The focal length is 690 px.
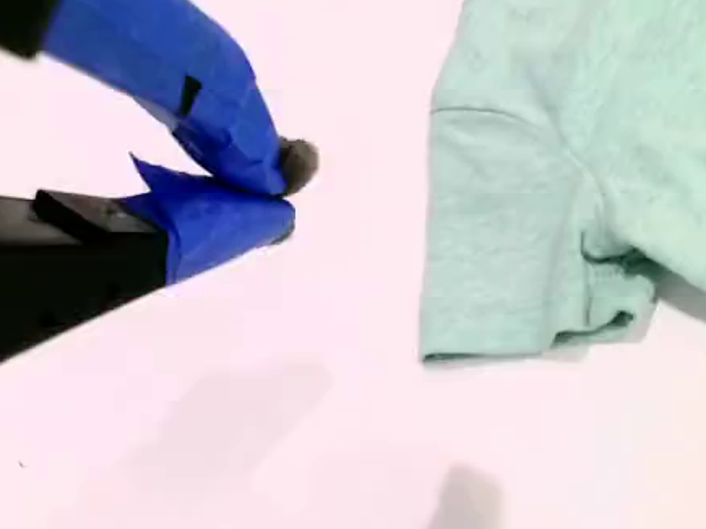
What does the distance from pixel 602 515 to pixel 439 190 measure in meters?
0.097

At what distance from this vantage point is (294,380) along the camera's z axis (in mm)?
214

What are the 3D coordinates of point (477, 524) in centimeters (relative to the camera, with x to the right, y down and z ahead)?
(2.9, 6.5, 16.6)

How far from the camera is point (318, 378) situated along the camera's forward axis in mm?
208

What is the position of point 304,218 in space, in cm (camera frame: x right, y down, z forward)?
(-1.6, -1.7, 23.1)

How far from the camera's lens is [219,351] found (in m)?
0.239

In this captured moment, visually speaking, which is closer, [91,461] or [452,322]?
[452,322]

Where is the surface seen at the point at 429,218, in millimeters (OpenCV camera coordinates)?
(22, -15, 197)

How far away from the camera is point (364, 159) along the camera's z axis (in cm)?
22.3

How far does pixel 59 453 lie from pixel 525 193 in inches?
8.37

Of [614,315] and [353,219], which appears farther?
[353,219]

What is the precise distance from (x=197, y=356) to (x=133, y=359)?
0.120ft

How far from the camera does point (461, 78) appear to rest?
202mm

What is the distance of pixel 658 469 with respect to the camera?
14.6 centimetres

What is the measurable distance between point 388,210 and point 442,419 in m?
0.069

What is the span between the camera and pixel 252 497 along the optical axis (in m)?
0.211

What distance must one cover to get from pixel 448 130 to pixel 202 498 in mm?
146

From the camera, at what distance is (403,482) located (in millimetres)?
181

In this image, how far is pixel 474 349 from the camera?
176mm

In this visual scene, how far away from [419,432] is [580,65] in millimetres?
110

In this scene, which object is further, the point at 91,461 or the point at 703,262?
the point at 91,461
